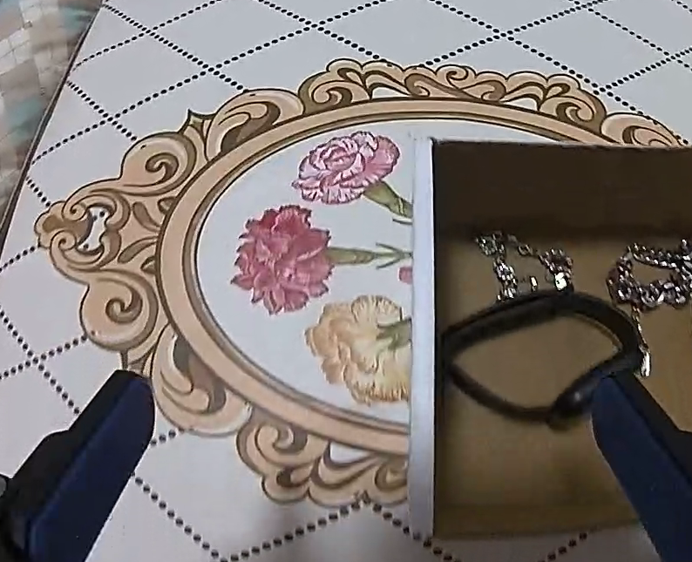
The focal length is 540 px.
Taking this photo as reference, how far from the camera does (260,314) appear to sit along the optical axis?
0.224 metres

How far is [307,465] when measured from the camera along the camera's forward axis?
202mm

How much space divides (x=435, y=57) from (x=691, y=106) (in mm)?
149

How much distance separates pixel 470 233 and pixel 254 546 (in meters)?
0.157

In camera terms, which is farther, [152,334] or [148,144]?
[148,144]

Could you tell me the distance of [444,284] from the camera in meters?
0.218

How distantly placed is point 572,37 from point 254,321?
9.07 inches

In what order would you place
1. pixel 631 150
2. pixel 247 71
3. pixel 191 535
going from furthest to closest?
pixel 247 71
pixel 191 535
pixel 631 150

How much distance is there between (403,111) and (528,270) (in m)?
0.100

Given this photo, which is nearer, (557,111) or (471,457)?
(471,457)

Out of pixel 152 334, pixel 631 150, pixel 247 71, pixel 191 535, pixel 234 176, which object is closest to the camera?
pixel 631 150

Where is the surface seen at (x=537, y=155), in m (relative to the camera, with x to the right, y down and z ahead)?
(0.063, -0.041, 0.165)

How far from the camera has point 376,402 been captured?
0.208m

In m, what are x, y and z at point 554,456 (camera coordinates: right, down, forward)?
(0.081, 0.071, 0.192)

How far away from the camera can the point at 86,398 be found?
217 mm

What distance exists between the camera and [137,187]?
251 millimetres

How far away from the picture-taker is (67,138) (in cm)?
26.5

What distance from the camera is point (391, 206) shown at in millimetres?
235

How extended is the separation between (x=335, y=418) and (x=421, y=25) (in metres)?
0.211

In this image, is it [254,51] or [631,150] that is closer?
[631,150]

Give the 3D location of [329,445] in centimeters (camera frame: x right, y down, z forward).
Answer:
(-0.7, 6.5, 20.4)

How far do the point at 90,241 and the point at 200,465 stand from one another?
0.121m

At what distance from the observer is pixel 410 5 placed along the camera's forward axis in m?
0.277
